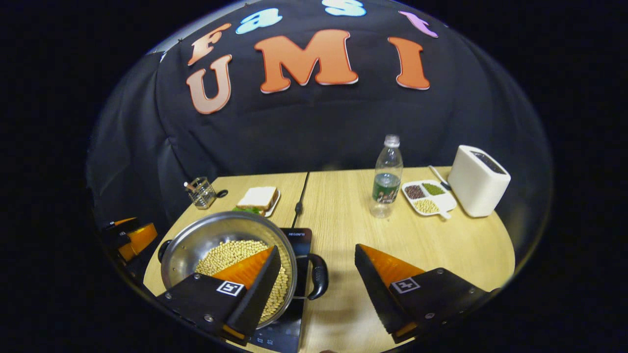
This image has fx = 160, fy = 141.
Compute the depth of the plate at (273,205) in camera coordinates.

The camera sees the plate at (273,205) at a depth of 43.9 centimetres.

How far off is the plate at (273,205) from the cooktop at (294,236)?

The direct distance between the cooktop at (294,236) and the plate at (273,205) works out to 17.4 centimetres.

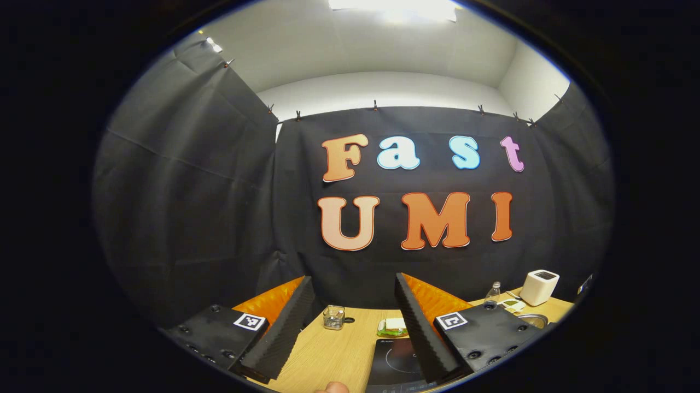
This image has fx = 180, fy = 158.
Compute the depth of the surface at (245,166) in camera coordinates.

The camera sees the surface at (245,166) at a depth of 74.8 centimetres.

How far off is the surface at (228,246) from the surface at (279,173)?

The direct distance between the surface at (279,173) and the surface at (228,246) works out to 61.9 centimetres.

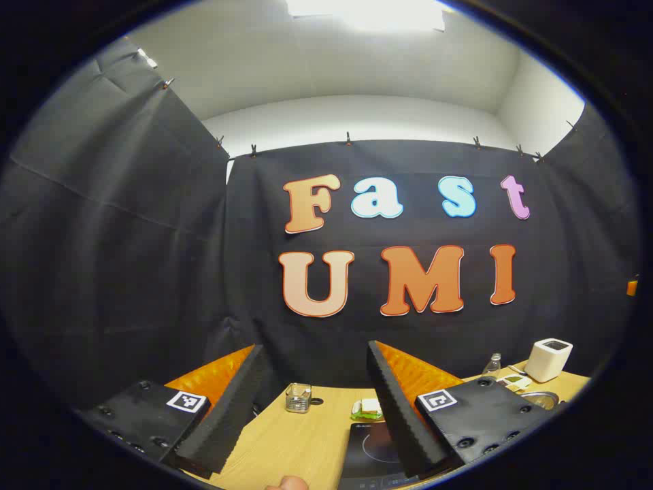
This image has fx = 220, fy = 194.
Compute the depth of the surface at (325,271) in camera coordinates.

The camera sees the surface at (325,271) at a depth of 91.8 centimetres.

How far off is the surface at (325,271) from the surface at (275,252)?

The direct distance between the surface at (275,252) and the surface at (325,271) works out to 26.4 centimetres.

